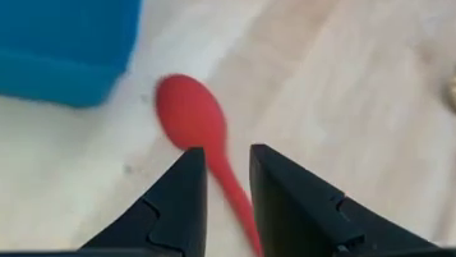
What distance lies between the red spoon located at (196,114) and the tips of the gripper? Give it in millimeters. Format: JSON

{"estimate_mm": 161}

